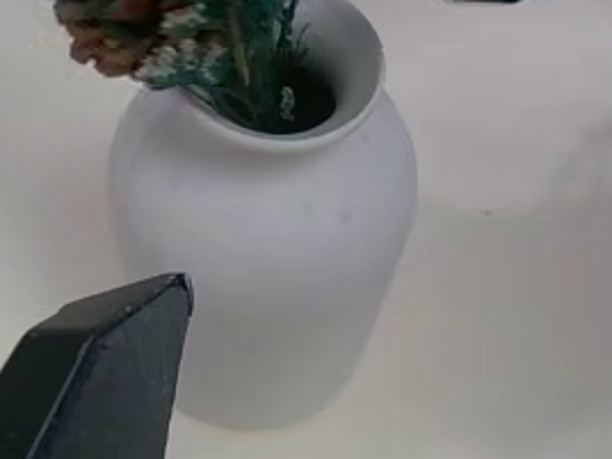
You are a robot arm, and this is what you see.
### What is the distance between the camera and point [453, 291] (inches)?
about 12.9 inches

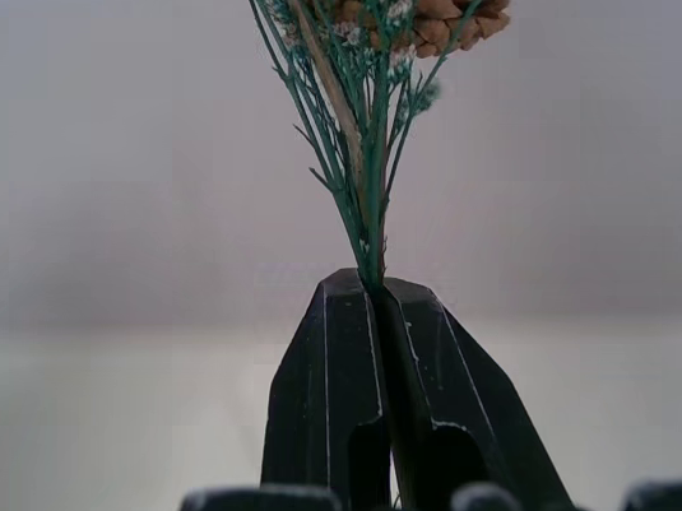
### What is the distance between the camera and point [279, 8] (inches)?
about 3.9 inches

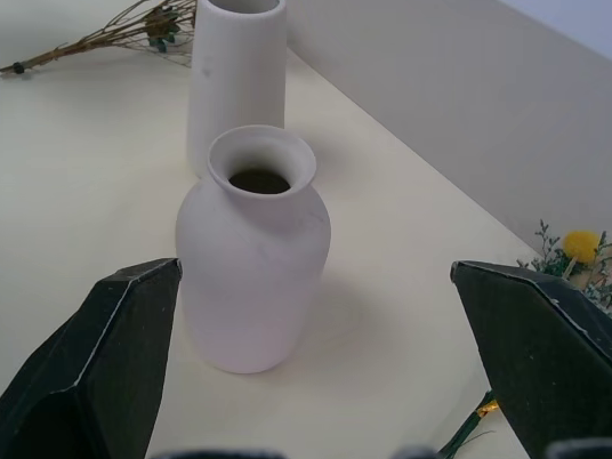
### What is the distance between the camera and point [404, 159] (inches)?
about 17.6 inches

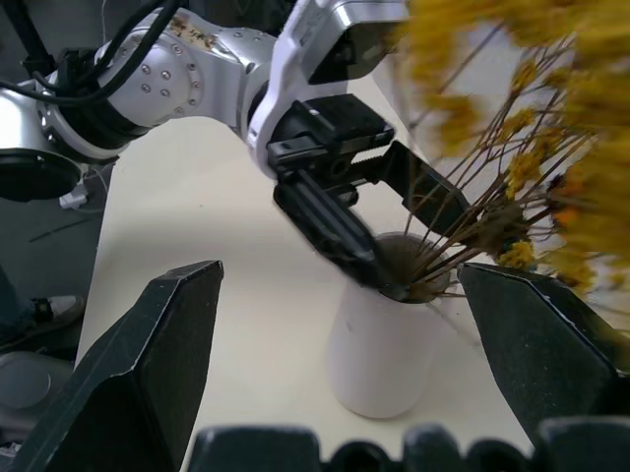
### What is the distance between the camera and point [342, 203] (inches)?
about 6.7 inches

